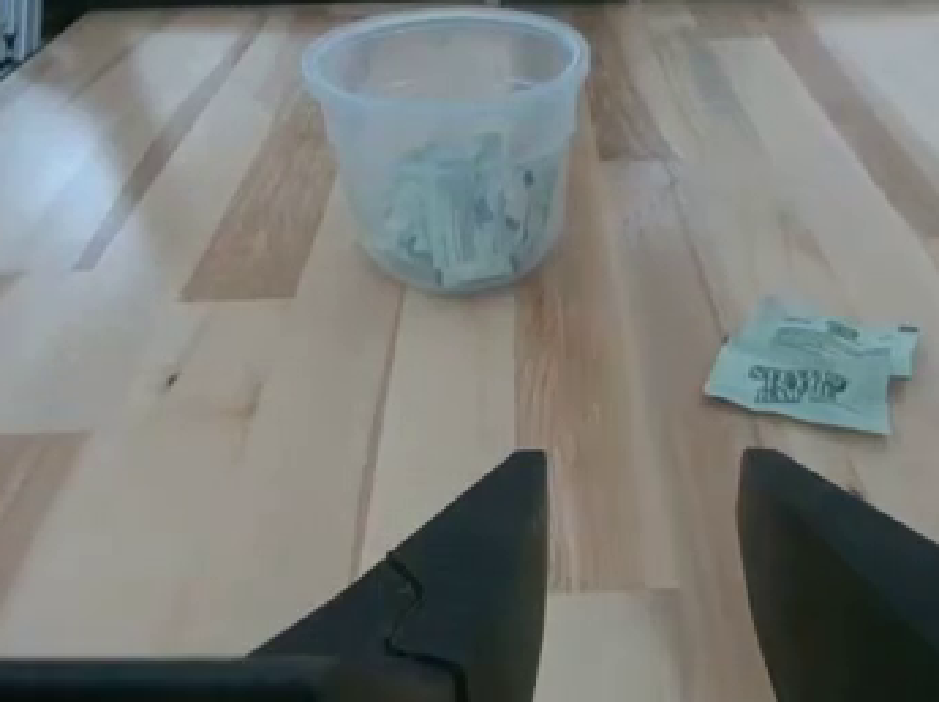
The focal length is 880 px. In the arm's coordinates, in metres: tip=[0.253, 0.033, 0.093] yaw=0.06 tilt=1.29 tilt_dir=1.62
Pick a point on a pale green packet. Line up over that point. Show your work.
Pale green packet: pixel (826, 393)
Spot straight below the gripper: below the image
Offset right in the image ~ 0.081 m
Offset up in the image ~ 0.152 m
Image right, in the arm's axes = (cos(yaw), sin(yaw)) = (cos(0.06), sin(0.06)) = (0.998, 0.060)
Image up, in the arm's axes = (-sin(yaw), cos(yaw)) = (-0.060, 0.998)
Move = offset right * image right + offset up * image up = 0.081 * (0.998, 0.060) + 0.152 * (-0.060, 0.998) = (0.072, 0.157) m
Target = tip + move = (0.253, 0.033) + (0.072, 0.157) = (0.325, 0.190) m
Distance to move = sqrt(0.072**2 + 0.157**2) = 0.173 m
Lined up already (within 0.02 m)? 0.173 >= 0.02, so no
